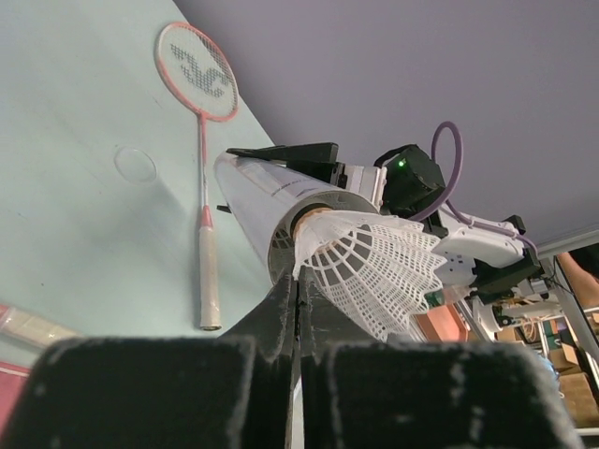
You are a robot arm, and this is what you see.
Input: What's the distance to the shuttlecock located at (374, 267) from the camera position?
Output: 16.9 cm
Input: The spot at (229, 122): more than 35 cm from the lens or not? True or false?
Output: True
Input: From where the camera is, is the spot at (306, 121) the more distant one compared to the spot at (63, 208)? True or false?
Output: True
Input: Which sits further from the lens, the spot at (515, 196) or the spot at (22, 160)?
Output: The spot at (515, 196)
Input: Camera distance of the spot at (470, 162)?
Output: 79.7 cm
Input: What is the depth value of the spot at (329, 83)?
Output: 83.0 cm
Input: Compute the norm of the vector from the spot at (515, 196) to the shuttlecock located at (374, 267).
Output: 76.7 cm
